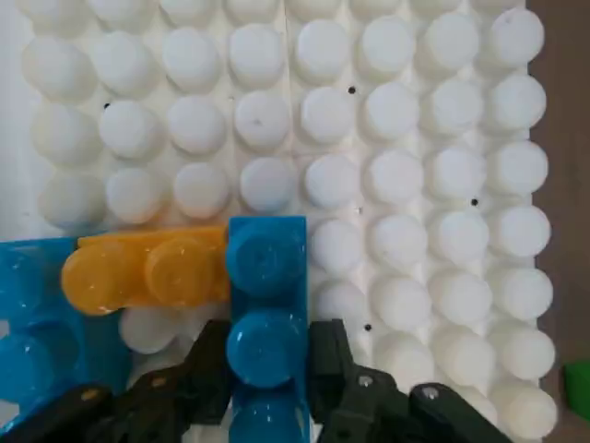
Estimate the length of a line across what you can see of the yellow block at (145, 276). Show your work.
Actual size ≈ 2.9 cm
Edge pixels: (142, 233), (147, 306)
Apparent size = sqrt((147 - 142)^2 + (306 - 233)^2) = 73 px
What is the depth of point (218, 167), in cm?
17.0
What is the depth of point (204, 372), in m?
0.109
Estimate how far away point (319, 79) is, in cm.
17.2
